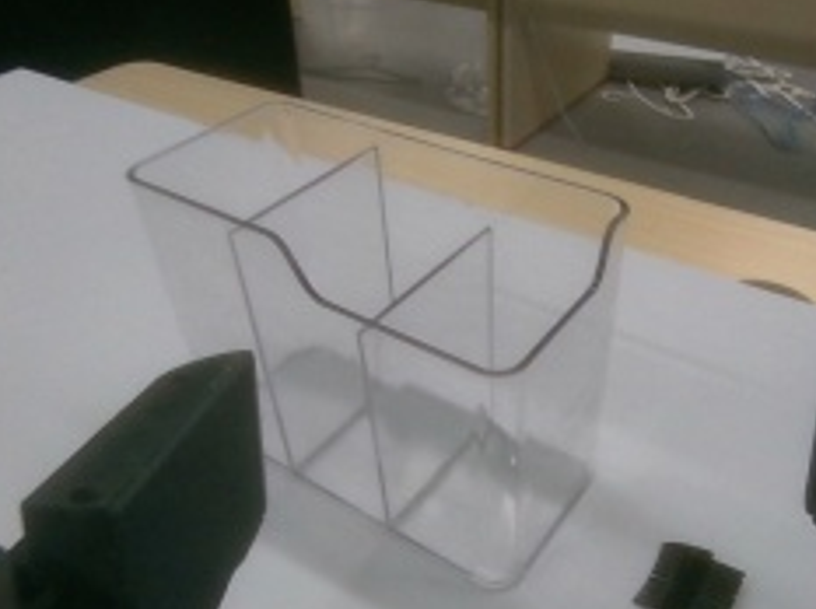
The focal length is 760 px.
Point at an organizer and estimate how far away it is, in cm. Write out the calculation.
Pixel: (372, 257)
Edge pixels: (315, 479), (415, 137)
Span in pixels = √((415 − 315)² + (479 − 137)²) = 356 px
Physical span ≈ 11.1 cm
Depth = focal length × physical span ÷ span in pixels = 760 × 11.1 ÷ 356 = 23.7 cm
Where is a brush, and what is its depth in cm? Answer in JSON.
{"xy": [688, 596], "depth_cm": 21.9}
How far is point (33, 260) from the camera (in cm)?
36.3
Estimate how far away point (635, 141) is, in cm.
193.0
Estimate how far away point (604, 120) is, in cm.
202.6
